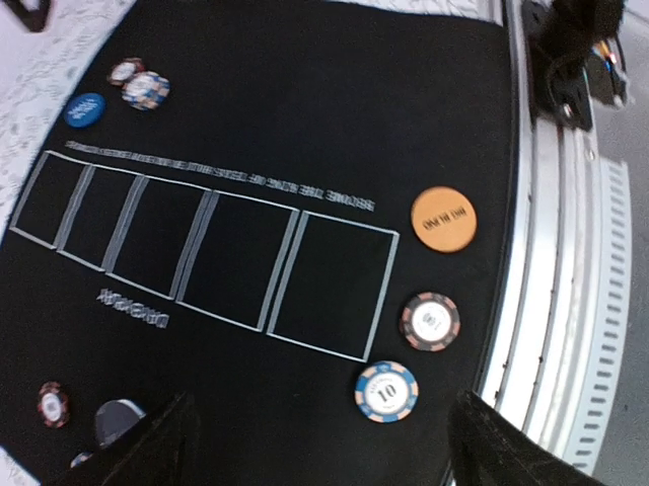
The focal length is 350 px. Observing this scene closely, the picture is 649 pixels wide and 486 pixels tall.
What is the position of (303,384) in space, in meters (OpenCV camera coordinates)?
(-0.013, 0.100, 0.225)

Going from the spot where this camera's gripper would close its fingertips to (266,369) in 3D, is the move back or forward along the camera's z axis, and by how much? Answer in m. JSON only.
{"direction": "forward", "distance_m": 0.136}

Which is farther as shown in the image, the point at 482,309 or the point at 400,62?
the point at 400,62

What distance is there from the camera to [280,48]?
12.24 inches

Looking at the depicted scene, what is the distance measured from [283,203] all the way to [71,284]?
0.706ft

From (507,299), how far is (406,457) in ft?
0.441

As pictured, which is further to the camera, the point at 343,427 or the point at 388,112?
the point at 388,112

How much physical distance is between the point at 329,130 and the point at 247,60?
0.125 meters

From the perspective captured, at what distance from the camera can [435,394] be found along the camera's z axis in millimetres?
213

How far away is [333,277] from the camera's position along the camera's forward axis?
0.243m

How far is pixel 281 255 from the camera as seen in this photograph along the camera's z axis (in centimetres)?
25.1

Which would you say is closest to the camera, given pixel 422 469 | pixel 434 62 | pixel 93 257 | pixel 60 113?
pixel 422 469

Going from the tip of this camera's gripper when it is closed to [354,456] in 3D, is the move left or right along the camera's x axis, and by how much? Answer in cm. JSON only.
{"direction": "right", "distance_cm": 2.2}

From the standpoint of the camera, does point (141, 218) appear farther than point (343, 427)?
Yes

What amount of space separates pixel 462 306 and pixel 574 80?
266mm

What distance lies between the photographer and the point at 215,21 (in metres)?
0.337

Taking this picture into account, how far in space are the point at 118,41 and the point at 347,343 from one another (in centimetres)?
44.8

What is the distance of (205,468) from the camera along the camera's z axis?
0.211 meters

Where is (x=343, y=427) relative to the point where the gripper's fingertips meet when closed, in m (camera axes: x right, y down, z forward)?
(0.014, 0.078, 0.119)

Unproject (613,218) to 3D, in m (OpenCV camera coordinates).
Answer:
(0.258, -0.019, 0.231)

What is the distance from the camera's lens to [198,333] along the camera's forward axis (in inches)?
9.50

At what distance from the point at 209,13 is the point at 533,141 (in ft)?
1.259

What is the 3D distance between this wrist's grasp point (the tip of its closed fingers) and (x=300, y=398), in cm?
14.2

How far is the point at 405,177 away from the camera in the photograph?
0.848ft

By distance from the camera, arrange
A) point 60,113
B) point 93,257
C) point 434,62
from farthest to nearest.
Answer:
point 60,113, point 434,62, point 93,257

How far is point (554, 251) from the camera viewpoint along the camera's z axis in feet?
0.758

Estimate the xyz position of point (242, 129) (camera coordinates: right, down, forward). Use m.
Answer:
(-0.069, -0.096, 0.286)
